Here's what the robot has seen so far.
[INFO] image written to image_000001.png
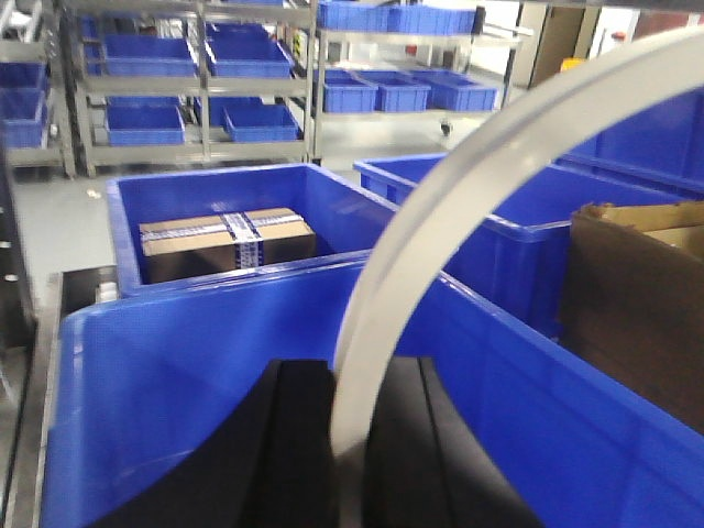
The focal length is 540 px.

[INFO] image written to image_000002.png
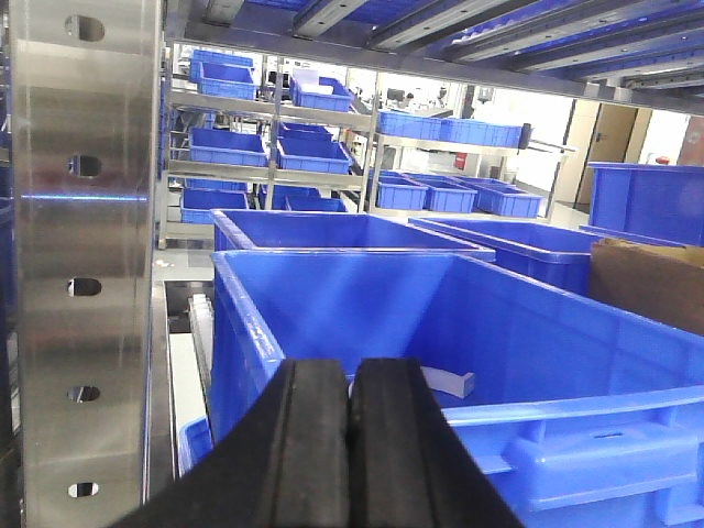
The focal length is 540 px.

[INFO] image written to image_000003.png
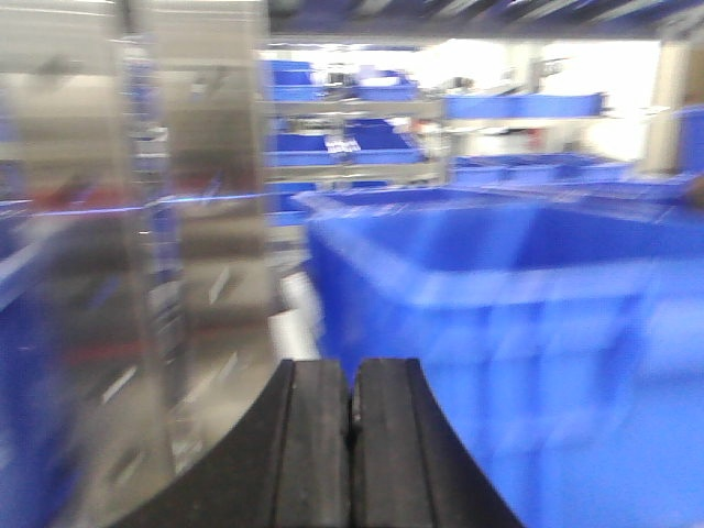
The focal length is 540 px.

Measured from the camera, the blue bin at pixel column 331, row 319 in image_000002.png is 68.2 centimetres away.
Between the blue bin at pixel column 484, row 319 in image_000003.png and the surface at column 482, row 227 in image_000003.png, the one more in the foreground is the blue bin at pixel column 484, row 319 in image_000003.png.
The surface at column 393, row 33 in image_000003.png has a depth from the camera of 98.0 centimetres.
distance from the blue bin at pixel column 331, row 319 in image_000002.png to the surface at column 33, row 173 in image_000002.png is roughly 50.5 centimetres
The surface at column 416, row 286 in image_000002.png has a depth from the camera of 70.5 centimetres.
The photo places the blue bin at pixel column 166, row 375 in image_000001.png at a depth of 49.2 centimetres.
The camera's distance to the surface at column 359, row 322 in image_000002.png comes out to 69.3 centimetres.
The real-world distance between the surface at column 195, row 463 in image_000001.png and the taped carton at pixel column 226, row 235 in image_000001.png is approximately 80.3 centimetres.
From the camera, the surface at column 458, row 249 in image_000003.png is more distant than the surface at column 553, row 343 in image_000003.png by 43.8 centimetres.
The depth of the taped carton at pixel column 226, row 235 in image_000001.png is 86.5 centimetres.
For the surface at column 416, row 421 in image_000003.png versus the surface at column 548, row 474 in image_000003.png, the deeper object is the surface at column 548, row 474 in image_000003.png.
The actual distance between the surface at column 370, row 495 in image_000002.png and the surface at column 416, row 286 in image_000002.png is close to 63.7 centimetres.
